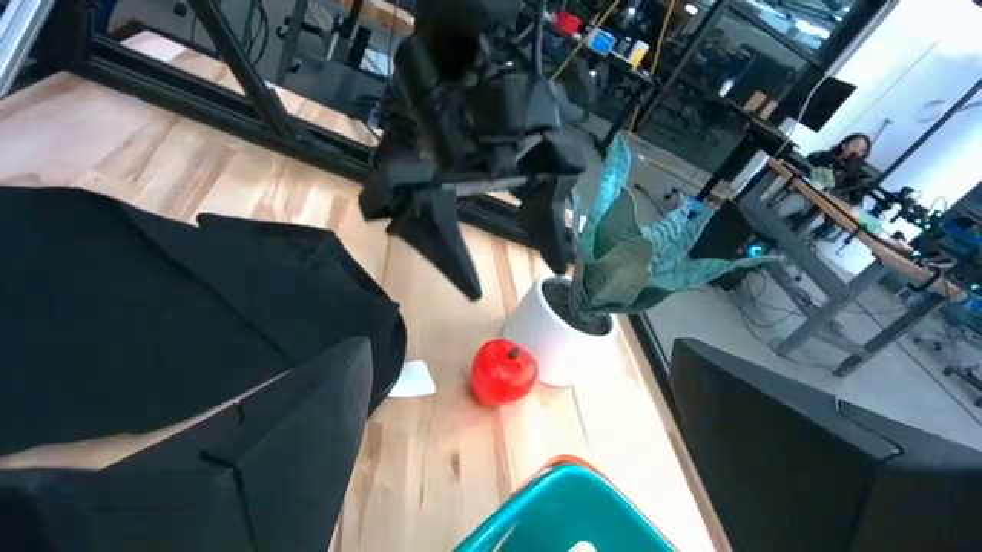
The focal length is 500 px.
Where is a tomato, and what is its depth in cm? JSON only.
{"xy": [502, 373], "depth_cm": 41.8}
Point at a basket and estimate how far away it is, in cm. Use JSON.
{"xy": [576, 514], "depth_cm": 32.0}
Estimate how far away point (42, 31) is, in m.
0.484
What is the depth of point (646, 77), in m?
3.979
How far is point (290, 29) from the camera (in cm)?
250.2
